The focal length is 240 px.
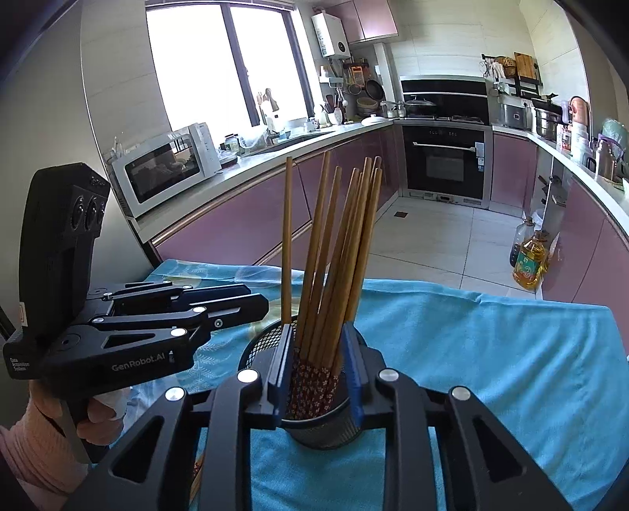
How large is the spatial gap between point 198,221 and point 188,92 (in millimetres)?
1070

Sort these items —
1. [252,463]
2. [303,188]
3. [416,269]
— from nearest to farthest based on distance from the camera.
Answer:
[252,463] < [303,188] < [416,269]

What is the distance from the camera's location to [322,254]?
16.3cm

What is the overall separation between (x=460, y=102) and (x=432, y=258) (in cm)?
165.2

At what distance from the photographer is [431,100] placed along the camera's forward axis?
1718mm

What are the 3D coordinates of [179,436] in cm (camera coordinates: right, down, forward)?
(-3.9, 4.7, 4.8)

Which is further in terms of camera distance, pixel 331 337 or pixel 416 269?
pixel 416 269

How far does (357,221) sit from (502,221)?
2.17m

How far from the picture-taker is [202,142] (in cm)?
77.6

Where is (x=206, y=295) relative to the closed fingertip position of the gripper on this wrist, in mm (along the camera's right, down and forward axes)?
(-78, -20, 27)

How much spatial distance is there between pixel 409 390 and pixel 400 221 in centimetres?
198.5

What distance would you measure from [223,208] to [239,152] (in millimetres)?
775

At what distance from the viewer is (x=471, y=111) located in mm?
1537

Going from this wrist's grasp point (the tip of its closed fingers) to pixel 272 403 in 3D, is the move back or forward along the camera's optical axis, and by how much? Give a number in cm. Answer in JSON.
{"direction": "back", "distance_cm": 6.2}

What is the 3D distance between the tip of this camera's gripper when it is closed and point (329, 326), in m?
0.03

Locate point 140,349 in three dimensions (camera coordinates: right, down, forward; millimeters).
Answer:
(-70, 31, 74)

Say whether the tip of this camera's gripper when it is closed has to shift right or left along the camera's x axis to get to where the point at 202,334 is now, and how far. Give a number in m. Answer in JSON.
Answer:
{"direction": "left", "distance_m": 0.059}

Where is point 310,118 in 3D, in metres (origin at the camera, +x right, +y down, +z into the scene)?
(-0.048, -1.379, 1.849)

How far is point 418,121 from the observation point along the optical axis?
1674 mm

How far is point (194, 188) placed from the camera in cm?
82.5

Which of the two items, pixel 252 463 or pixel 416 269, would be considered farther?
pixel 416 269

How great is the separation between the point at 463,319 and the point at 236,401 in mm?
267

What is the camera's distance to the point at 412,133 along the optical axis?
5.827 feet

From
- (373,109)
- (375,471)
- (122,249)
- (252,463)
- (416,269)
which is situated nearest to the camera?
(375,471)

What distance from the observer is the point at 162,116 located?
899 mm

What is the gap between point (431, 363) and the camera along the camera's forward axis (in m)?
0.21

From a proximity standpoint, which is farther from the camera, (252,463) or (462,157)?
(462,157)
